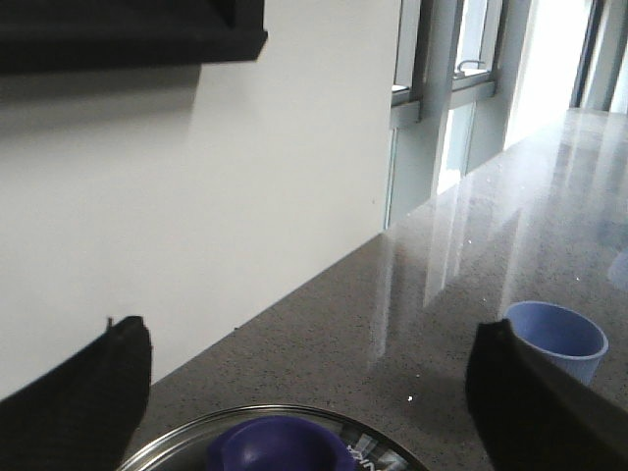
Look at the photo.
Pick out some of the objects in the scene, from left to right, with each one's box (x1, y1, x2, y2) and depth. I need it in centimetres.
- metal pan: [118, 405, 427, 471], 24.4 cm
- blue cup: [206, 416, 355, 471], 18.7 cm
- blue cup: [504, 301, 608, 385], 43.9 cm

